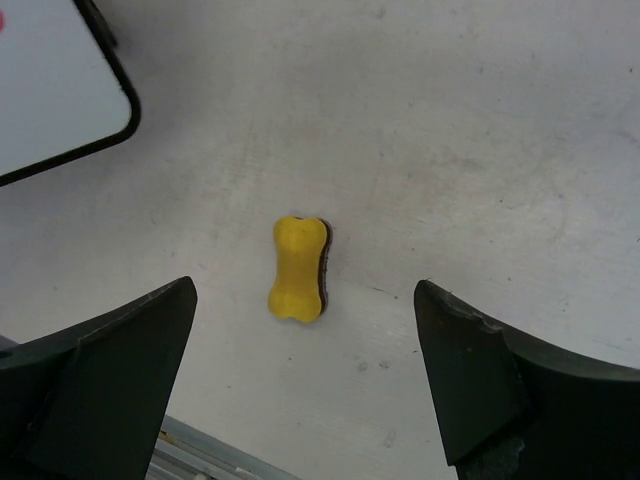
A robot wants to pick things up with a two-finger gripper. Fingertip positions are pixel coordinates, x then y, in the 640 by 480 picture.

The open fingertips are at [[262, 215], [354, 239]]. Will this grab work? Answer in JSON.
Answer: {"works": true}

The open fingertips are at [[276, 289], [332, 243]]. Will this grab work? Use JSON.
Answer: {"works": false, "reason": "too_narrow"}

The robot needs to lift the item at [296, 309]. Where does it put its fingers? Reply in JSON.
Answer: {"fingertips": [[269, 262], [340, 272]]}

